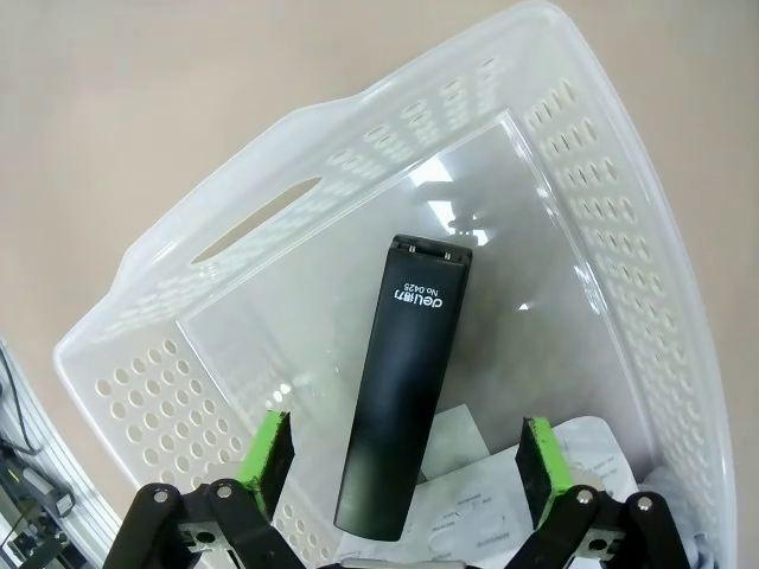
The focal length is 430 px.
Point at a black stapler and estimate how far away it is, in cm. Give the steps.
Pixel: (403, 379)
Edge pixels: (361, 381), (437, 397)
Apparent span = sqrt((437 - 361)^2 + (397 - 381)^2) = 78 px
Actual span ≈ 3.0 cm
Distance from the camera = focal length * actual span / apparent span = 430 * 3.0 / 78 = 16.5 cm
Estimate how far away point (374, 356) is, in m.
0.161
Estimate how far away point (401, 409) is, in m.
0.161
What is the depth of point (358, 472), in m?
0.168
